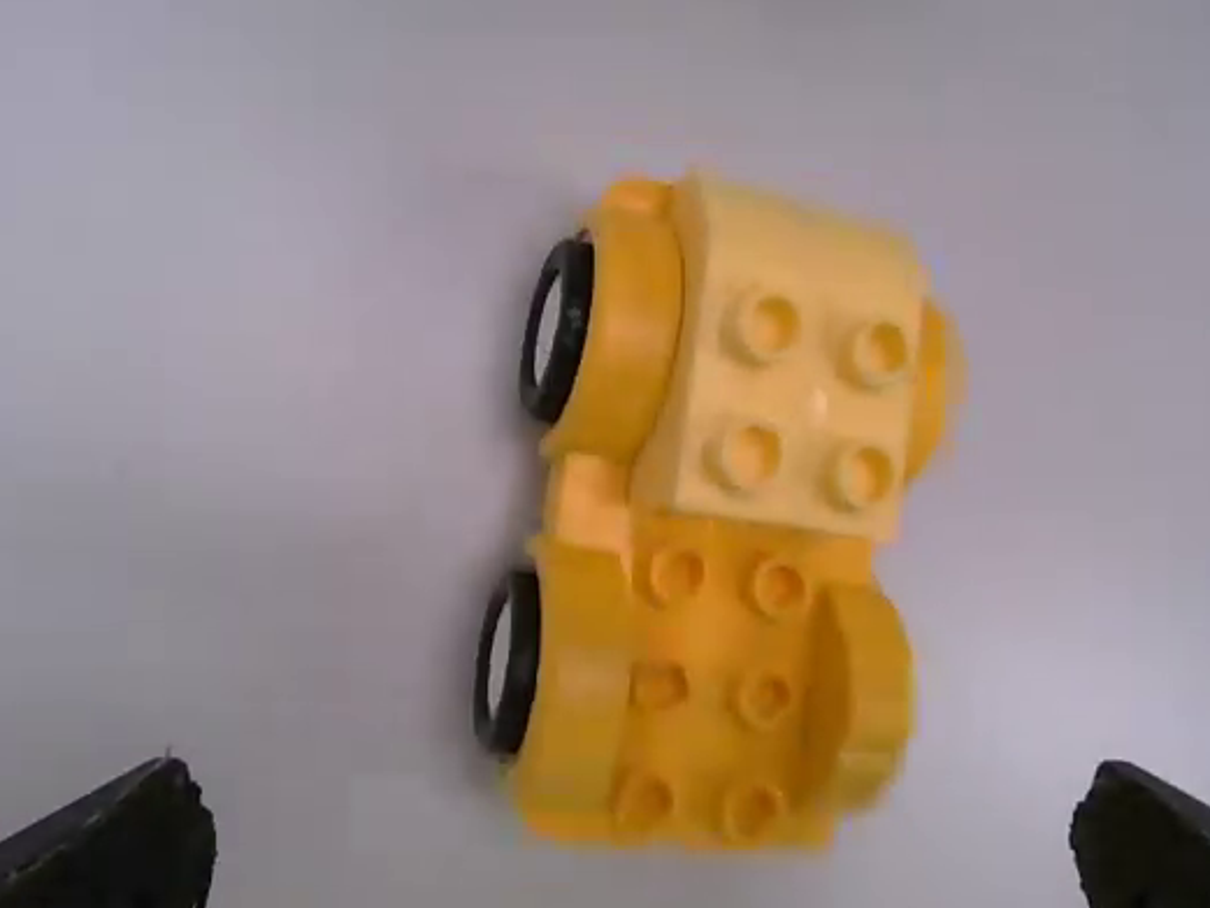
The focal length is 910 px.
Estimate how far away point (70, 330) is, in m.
0.13
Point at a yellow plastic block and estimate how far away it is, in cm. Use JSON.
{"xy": [783, 421], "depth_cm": 12.1}
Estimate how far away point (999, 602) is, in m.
0.18
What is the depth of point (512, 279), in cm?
14.6
